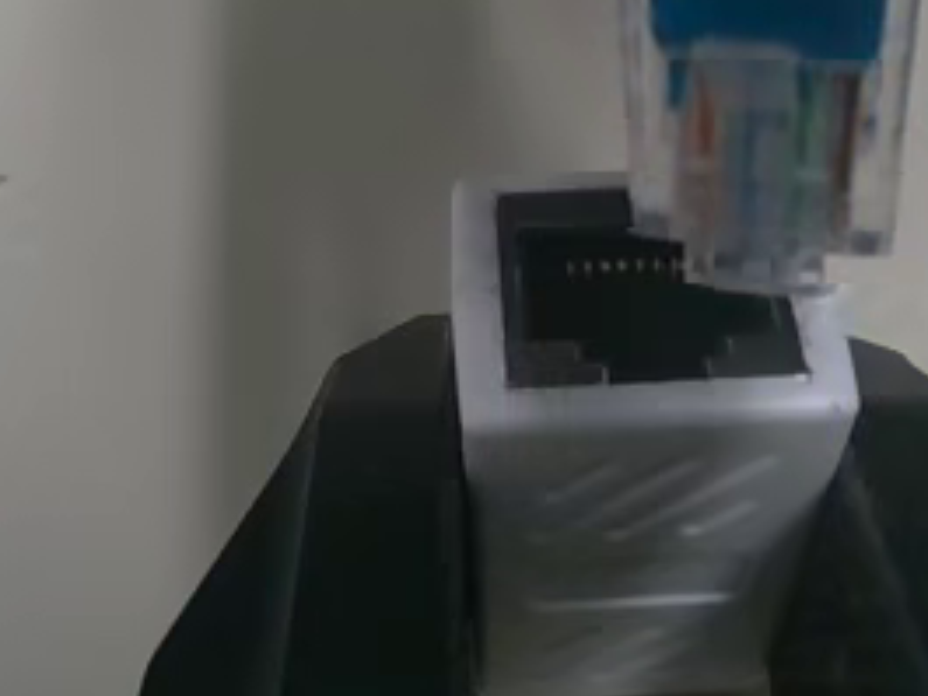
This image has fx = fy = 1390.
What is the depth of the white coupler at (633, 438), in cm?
7.1
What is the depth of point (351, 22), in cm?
14.2
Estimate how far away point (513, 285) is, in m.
0.075
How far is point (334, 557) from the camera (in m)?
0.066
